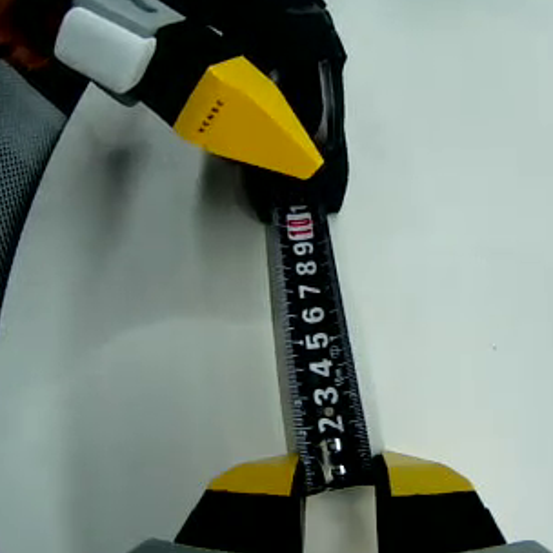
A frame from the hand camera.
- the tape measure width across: 23 mm.
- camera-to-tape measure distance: 117 mm.
